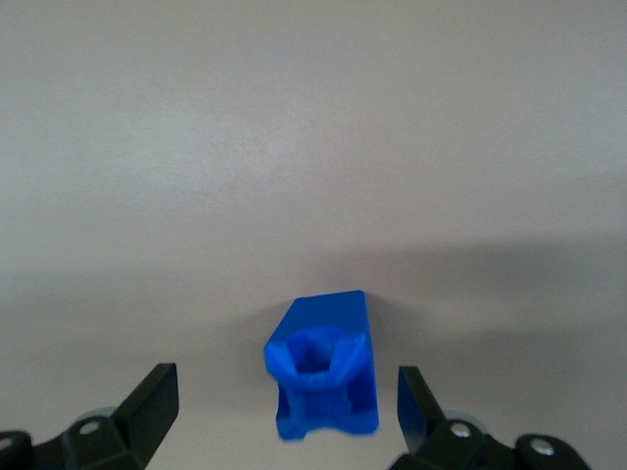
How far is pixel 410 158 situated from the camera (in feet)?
0.736

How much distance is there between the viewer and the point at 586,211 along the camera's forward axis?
0.217 meters

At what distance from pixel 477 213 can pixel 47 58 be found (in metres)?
0.288

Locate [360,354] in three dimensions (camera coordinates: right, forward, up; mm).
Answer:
(17, 154, -49)

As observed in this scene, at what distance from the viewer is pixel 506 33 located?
0.696ft

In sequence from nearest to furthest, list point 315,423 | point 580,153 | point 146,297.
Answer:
point 315,423 → point 580,153 → point 146,297

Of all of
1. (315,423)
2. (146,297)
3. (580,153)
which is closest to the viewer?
(315,423)

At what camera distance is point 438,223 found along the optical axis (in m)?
0.226

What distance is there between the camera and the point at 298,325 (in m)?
0.178

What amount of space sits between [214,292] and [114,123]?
12.6 centimetres

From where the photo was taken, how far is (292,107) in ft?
0.749

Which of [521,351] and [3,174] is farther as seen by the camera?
[3,174]

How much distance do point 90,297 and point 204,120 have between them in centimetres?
14.2

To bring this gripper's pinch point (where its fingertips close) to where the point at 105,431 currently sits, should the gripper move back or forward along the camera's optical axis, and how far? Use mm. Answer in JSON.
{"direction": "back", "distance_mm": 61}

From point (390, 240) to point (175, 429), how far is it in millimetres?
194

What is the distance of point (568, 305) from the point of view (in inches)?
8.79

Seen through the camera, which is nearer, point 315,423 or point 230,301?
point 315,423

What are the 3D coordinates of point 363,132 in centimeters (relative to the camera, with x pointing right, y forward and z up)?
(2.7, 22.6, 6.2)

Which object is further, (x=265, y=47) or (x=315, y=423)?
(x=265, y=47)

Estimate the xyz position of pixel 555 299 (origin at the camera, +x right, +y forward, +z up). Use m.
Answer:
(0.142, 0.224, -0.038)

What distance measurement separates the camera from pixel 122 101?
9.39 inches

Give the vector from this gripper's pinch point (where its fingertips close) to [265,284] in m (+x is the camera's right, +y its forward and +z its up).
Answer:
(-0.023, 0.086, 0.022)

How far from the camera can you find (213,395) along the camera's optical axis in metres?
0.252

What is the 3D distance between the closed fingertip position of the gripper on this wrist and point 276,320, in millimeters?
89

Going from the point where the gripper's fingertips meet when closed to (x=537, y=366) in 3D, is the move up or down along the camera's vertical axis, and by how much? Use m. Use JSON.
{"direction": "down", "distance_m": 0.027}

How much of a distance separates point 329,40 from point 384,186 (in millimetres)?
92

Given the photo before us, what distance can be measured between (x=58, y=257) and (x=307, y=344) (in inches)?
7.69
